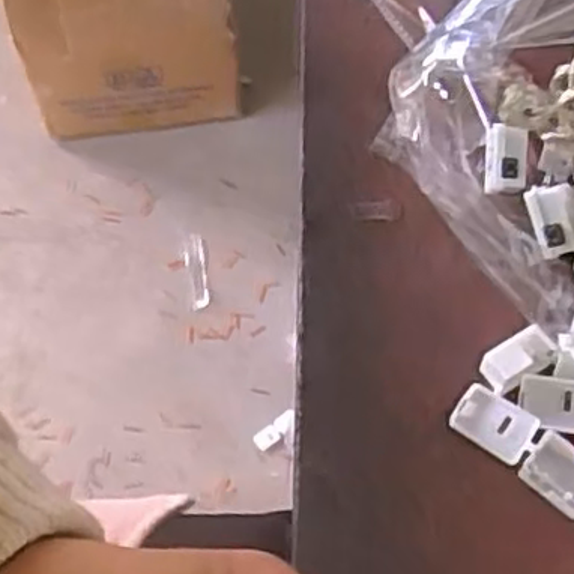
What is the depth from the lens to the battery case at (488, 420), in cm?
33.5
